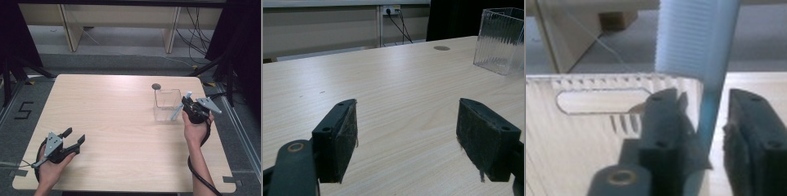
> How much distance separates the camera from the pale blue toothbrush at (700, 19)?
The camera is 0.082 meters from the pale blue toothbrush at (700, 19).
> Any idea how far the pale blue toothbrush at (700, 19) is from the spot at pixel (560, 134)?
They're about 0.145 meters apart.
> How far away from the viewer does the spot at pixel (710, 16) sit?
I'd say 0.081 meters.
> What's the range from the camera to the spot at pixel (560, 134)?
It's about 0.206 meters away.
